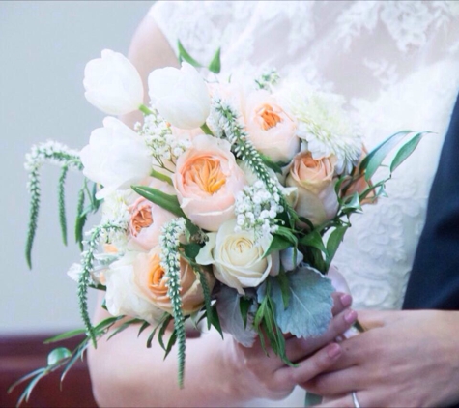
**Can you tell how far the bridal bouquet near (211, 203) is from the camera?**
692 mm.

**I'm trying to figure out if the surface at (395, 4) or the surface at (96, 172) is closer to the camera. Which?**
The surface at (96, 172).

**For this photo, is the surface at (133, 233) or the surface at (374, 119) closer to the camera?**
The surface at (133, 233).

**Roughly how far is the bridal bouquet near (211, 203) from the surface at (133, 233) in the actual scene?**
70 mm.

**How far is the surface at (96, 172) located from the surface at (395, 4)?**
467 mm.

